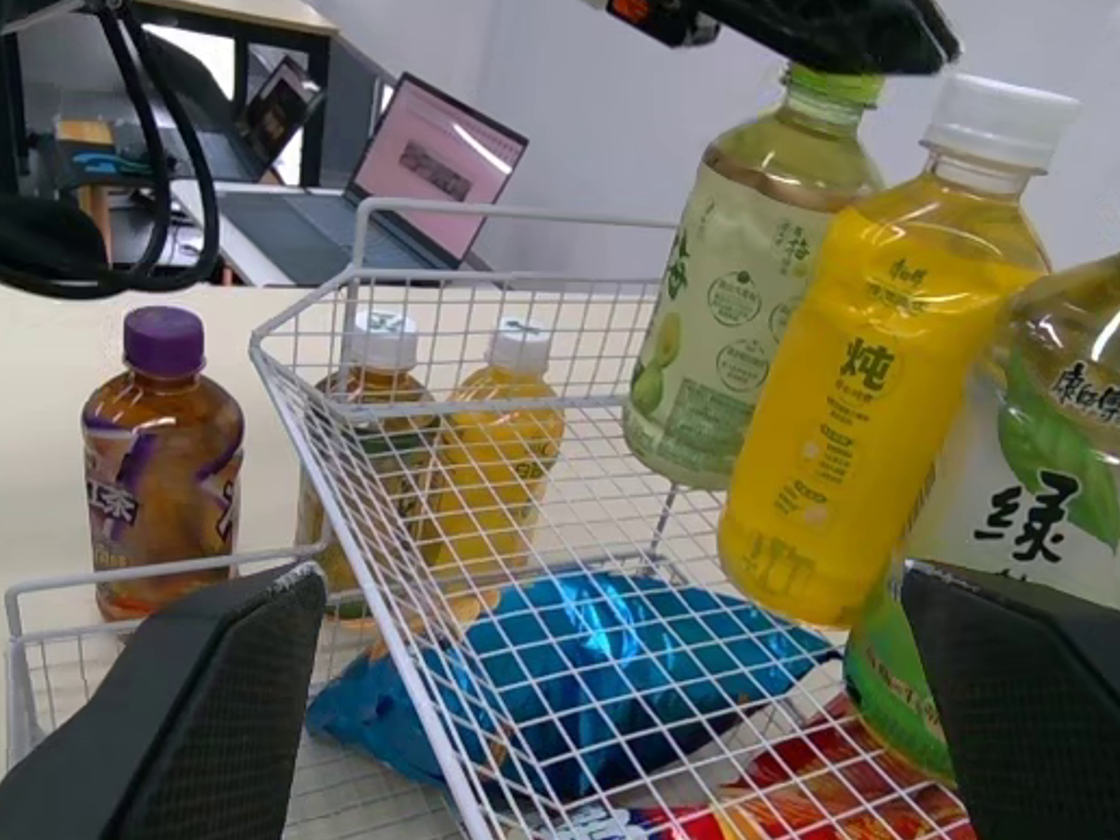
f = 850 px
Moving your eyes downward from the top of the picture, which do you hit first: the yellow bottle at (923,261) or the white cap at (995,120)?
a. the yellow bottle
b. the white cap
b.
If the camera rolled a half turn around its lens axis, which side of the image would the white cap at (995,120) be on, left or right?
a. left
b. right
a.
